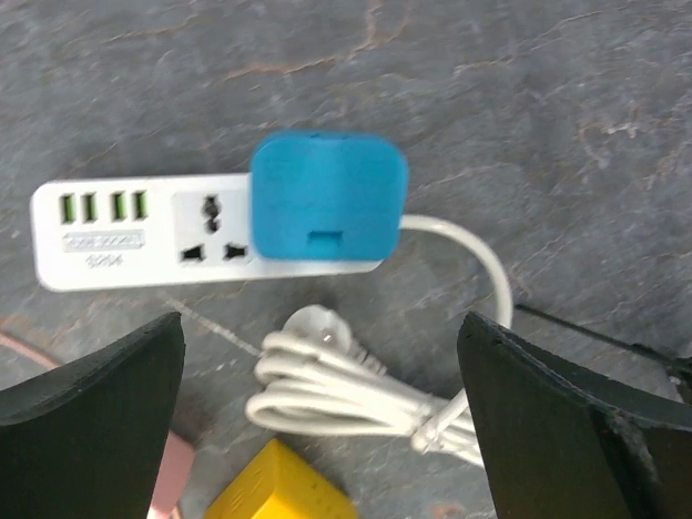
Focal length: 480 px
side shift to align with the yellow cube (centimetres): 1.7 left
